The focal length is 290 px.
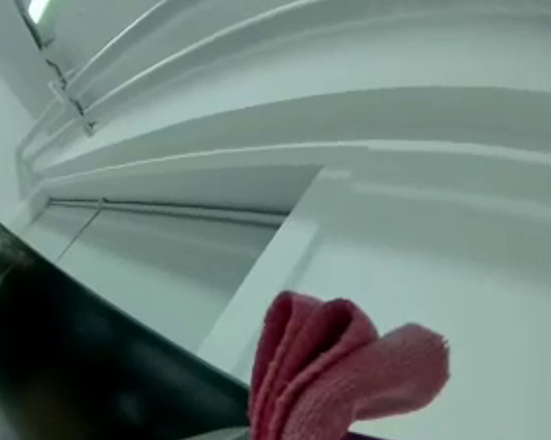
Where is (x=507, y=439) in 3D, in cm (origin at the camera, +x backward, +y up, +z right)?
(-23.5, -25.3, 29.1)

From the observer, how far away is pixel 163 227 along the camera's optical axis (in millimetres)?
1292

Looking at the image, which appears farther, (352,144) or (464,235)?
(352,144)

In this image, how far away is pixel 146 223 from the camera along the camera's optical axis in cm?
140.1

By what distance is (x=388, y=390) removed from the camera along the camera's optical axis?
0.075m

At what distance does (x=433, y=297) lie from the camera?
41.8cm

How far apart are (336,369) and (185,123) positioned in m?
1.300

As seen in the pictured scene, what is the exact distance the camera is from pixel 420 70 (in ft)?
2.449

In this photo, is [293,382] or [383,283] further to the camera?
[383,283]

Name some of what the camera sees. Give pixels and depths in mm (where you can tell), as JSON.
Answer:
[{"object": "monitor", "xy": [92, 359]}, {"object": "cloth", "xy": [311, 419], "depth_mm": 70}]

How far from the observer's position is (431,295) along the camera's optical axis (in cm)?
42.2

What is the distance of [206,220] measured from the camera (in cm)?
117.7

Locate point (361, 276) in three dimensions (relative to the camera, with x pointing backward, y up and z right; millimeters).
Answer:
(-500, -97, 154)

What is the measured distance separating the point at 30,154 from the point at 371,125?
3.868 m

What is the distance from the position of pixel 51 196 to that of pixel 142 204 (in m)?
2.285

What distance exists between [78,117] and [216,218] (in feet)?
4.279

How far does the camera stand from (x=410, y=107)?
2.365 ft

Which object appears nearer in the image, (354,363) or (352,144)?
(354,363)
